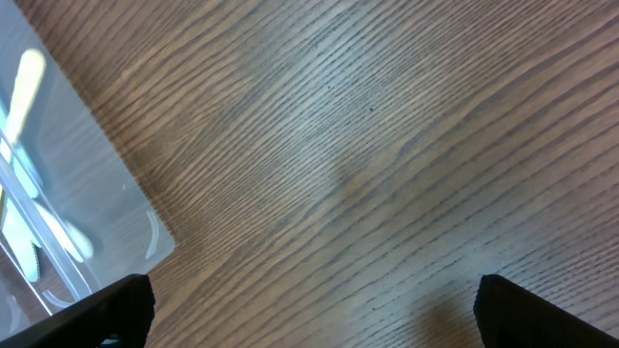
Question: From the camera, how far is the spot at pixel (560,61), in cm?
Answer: 19.7 cm

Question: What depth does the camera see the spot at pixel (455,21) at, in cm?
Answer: 20.6 cm

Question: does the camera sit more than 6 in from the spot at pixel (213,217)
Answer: yes

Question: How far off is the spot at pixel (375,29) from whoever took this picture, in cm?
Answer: 21.7 cm

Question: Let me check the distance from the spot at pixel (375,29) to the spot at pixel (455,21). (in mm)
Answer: 48 mm

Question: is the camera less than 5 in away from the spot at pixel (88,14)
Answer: no

